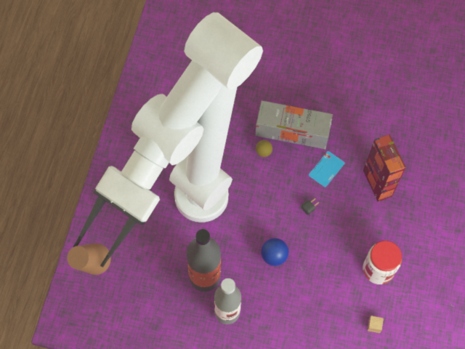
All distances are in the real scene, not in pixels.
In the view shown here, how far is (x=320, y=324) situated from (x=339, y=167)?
1.339 feet

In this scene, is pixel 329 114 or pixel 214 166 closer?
pixel 214 166

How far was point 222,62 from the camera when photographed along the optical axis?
1715 mm

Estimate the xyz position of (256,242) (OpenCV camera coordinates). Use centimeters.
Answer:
(6.0, 16.6, 227.3)

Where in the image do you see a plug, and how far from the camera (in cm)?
[309, 206], 228.5 cm

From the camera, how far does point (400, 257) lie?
7.035 ft

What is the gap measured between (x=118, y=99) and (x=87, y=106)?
89.2cm

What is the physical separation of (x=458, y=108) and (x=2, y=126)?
1618mm

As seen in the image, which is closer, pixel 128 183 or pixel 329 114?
pixel 128 183

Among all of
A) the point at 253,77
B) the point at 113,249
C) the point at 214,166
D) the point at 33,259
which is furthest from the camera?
the point at 33,259

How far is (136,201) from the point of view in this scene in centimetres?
190.5

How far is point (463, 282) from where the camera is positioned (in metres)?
2.241

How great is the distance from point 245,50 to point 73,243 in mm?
797

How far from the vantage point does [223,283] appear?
1993 mm

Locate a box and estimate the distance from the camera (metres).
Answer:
(293, 124), 2.318 metres

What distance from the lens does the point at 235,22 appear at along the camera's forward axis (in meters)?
2.513

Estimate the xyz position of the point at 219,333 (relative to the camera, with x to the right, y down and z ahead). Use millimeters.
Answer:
(-30, 373, 2185)

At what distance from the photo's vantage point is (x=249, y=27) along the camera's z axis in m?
2.506

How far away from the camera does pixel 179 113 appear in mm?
1837
